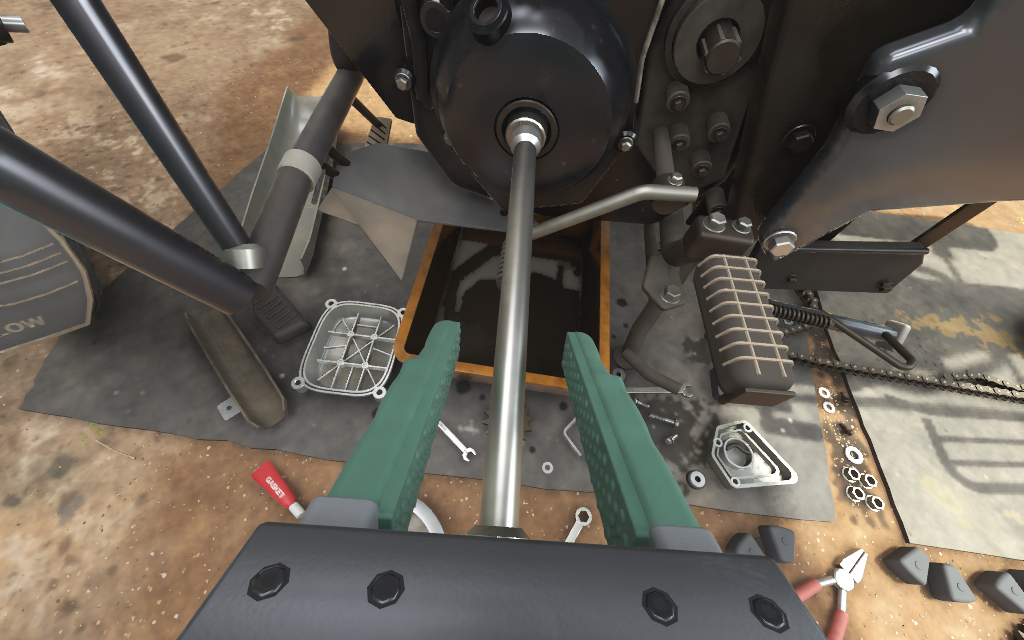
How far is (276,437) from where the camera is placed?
44.2cm

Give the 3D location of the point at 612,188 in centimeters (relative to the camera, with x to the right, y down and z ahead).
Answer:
(9.8, -12.9, 36.4)

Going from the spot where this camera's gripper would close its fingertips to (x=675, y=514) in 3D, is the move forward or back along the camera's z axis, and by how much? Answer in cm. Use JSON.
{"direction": "back", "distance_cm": 9.1}

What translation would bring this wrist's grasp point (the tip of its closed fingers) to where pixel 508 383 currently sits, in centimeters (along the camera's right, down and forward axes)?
(-0.2, 1.6, -1.4)

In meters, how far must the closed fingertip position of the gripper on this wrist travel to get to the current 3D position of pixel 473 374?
0.26

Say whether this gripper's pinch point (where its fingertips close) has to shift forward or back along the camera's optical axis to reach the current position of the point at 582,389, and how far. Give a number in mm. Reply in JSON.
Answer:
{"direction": "back", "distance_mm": 42}

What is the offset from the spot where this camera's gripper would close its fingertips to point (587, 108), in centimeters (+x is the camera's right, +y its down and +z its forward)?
(4.7, -14.1, 6.2)

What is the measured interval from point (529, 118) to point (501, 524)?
0.736ft

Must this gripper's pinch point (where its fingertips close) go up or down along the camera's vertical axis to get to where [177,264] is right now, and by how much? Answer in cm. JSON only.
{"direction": "up", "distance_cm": 3.8}

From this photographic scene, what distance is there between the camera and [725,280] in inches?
9.26

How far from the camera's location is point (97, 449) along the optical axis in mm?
427

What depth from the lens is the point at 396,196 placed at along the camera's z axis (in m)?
0.36

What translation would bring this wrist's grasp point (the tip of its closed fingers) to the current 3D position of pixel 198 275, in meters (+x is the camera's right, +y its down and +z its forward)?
(-0.164, -0.034, 0.027)

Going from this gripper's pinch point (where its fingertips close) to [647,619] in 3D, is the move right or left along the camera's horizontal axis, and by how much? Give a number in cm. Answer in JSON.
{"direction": "right", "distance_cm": 1.8}

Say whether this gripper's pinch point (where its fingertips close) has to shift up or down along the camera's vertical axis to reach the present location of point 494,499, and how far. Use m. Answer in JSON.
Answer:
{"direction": "down", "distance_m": 0.053}

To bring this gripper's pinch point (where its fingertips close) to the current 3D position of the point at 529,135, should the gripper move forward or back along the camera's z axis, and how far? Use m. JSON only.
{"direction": "forward", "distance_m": 0.064}

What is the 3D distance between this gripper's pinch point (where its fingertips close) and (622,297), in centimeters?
45.5

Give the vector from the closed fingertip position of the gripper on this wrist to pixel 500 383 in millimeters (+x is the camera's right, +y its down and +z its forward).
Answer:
(-5, 16, -14)
